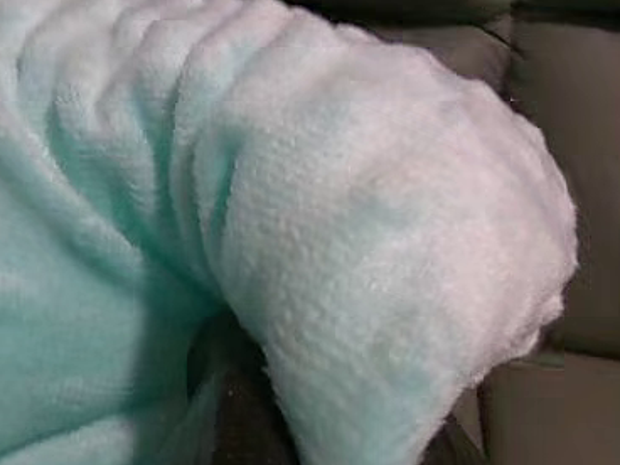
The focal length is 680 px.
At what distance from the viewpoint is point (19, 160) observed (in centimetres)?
9.9

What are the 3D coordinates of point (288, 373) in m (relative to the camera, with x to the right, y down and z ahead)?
(-0.002, 0.014, 0.066)

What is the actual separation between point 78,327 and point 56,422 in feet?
0.048

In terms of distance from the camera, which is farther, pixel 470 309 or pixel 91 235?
pixel 91 235

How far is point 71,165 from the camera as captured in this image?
10.1 centimetres

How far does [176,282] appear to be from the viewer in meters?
0.101

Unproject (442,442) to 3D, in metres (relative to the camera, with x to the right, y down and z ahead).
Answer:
(0.012, 0.020, 0.065)

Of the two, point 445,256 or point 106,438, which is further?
point 106,438

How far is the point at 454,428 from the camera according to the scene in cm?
6.8

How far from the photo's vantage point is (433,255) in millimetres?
71

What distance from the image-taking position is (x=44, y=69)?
108 millimetres

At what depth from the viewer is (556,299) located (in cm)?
10.3

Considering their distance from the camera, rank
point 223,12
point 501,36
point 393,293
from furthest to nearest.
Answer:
point 501,36, point 223,12, point 393,293

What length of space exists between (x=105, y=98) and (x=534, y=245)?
0.064m

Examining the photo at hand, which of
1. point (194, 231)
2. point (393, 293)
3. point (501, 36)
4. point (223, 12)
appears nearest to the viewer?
point (393, 293)

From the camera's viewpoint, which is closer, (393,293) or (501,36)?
(393,293)

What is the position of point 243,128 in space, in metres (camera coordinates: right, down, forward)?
(-0.009, -0.013, 0.088)

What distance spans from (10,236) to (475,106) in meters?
0.071

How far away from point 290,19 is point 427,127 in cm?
4.0

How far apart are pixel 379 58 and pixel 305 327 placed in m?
0.053

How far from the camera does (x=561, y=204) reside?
4.29 inches

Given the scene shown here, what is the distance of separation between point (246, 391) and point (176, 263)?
0.124 ft

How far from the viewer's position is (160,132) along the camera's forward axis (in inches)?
3.89
